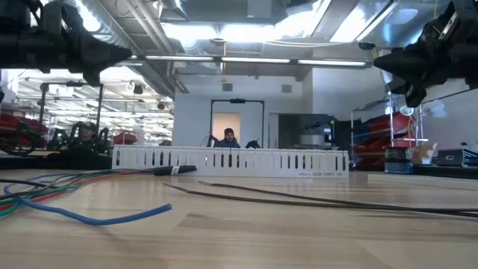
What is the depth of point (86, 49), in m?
0.399
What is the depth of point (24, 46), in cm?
37.5
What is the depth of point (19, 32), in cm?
38.1
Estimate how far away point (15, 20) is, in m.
0.391
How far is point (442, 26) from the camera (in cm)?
39.5
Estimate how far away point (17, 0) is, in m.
0.387
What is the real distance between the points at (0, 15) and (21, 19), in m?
0.025
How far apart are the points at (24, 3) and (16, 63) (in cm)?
10.3
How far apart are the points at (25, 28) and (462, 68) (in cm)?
70.4
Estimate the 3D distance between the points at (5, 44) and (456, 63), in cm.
67.4
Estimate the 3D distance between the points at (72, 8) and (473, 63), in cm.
63.5
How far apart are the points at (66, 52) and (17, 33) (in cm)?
7.4
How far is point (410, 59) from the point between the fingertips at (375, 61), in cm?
5.0
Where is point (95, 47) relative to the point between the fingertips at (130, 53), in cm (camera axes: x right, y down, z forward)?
-4.7, -0.1, -2.7
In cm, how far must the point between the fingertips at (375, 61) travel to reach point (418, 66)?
6.2
